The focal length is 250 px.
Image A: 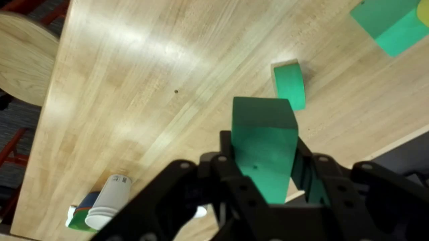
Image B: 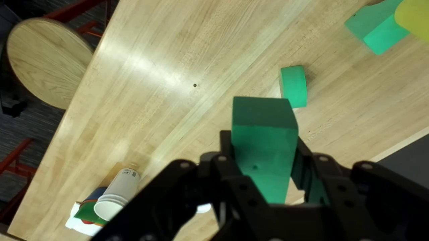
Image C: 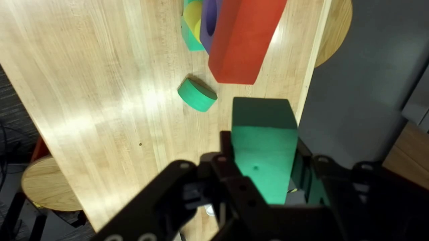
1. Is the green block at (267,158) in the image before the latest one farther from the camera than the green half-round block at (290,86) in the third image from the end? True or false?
False
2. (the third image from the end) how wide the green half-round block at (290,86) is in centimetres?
3.9 centimeters
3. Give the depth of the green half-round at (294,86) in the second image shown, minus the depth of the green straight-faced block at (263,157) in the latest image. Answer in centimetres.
26.4 centimeters
